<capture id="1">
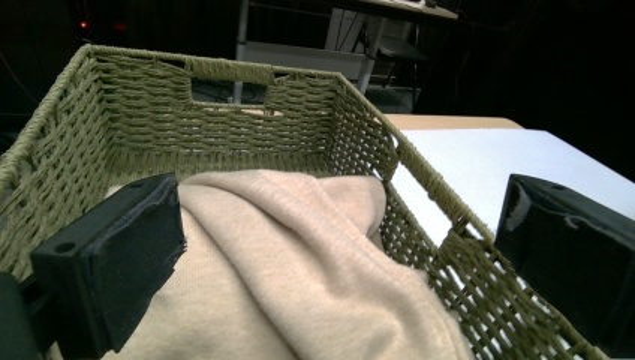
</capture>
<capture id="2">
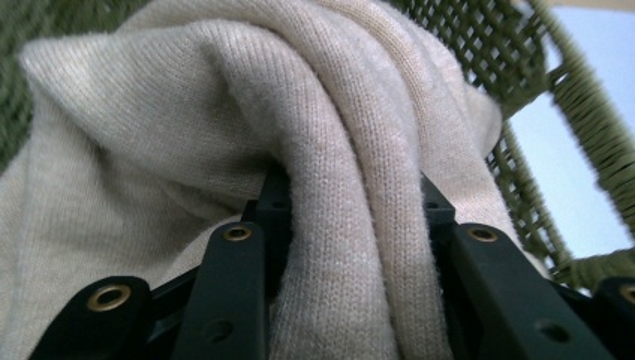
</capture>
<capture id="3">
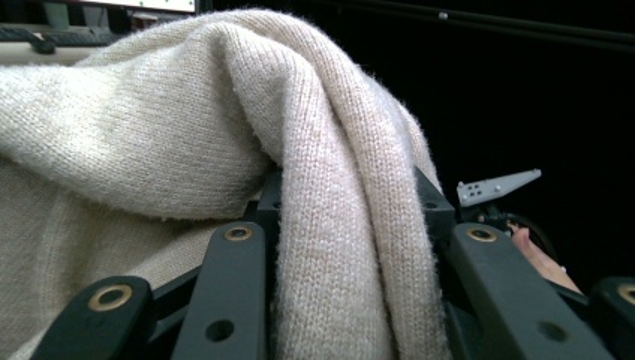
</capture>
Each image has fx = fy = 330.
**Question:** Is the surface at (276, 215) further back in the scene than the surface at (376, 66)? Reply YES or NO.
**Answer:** NO

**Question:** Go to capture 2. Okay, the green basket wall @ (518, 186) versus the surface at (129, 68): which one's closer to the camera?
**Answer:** the surface at (129, 68)

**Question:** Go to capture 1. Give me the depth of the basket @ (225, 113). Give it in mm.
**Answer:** 369 millimetres

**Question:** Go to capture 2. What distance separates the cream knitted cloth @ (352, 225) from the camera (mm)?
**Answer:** 72 millimetres

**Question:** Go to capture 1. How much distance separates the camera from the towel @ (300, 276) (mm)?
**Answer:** 182 millimetres

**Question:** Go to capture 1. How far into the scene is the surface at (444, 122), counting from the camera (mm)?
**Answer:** 670 millimetres

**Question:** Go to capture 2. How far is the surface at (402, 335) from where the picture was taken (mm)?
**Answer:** 72 millimetres

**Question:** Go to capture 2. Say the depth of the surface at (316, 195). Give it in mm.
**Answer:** 73 millimetres

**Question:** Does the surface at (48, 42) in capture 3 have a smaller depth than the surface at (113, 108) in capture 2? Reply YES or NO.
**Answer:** NO

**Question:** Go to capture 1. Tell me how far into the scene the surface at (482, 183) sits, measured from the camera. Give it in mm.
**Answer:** 478 millimetres

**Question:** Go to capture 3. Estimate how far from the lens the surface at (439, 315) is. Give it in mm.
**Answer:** 71 millimetres

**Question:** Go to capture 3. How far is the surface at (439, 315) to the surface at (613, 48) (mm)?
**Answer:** 1003 millimetres

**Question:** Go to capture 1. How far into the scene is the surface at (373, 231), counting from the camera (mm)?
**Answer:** 282 millimetres

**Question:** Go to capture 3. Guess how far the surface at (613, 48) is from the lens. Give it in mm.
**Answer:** 750 millimetres

